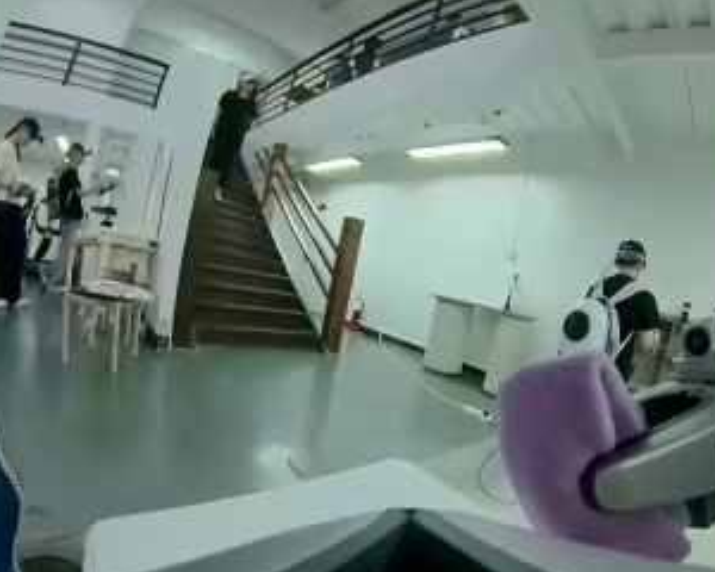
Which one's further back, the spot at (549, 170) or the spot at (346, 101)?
the spot at (346, 101)
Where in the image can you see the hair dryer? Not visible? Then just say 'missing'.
missing
